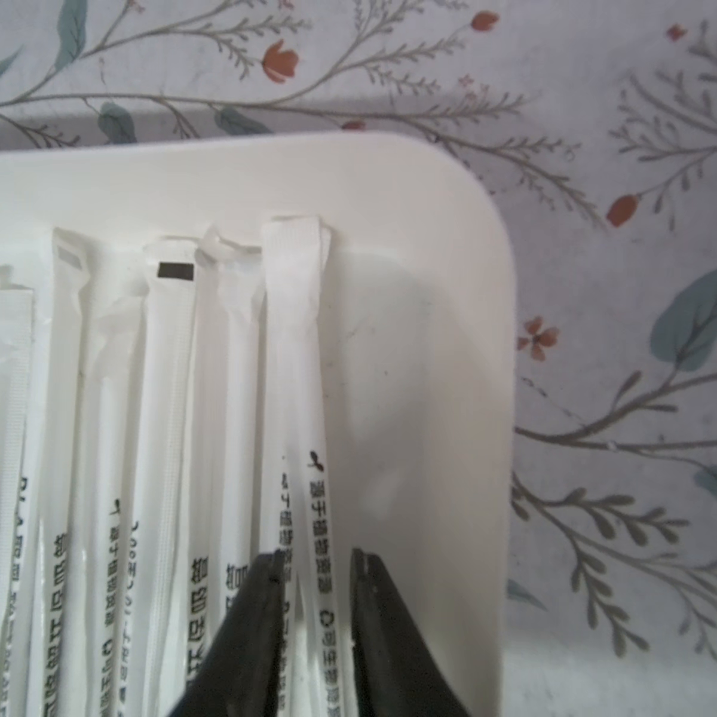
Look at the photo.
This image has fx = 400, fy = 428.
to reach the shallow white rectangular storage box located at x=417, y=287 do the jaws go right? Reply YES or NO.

YES.

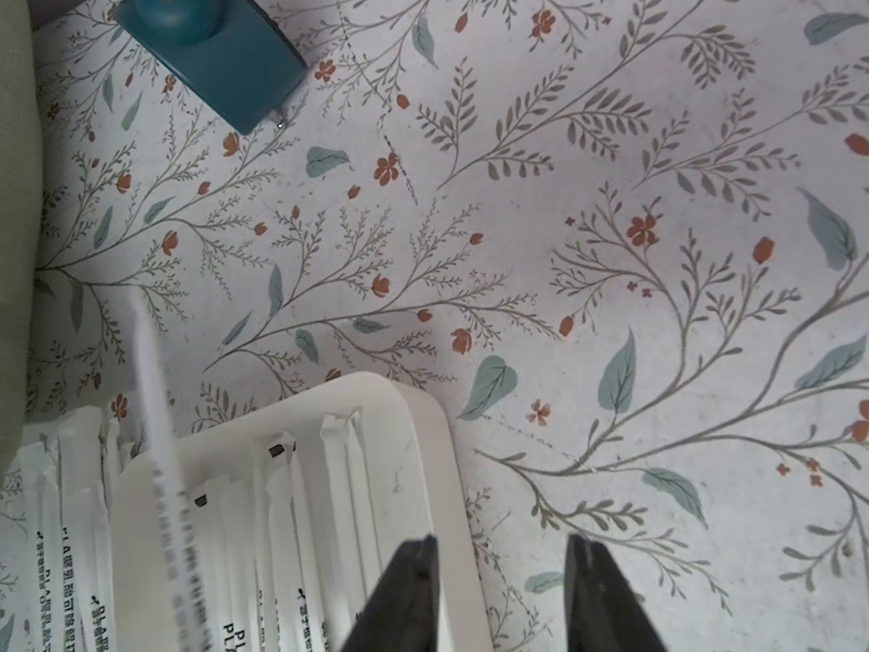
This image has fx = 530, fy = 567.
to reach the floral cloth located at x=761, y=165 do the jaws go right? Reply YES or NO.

YES.

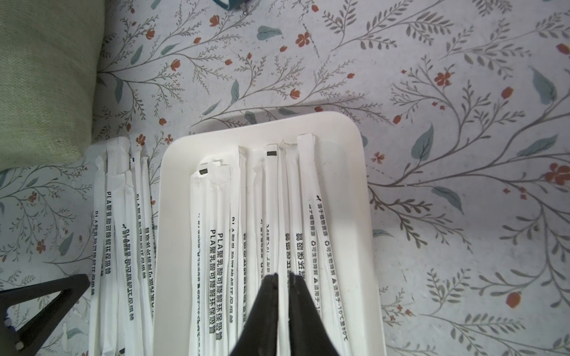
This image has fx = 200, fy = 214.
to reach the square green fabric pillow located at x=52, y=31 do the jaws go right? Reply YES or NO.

NO.

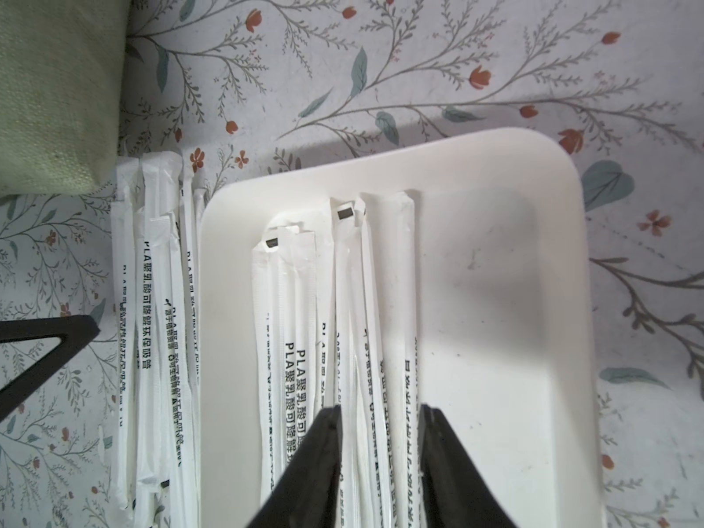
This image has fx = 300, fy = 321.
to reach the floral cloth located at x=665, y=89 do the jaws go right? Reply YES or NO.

YES.

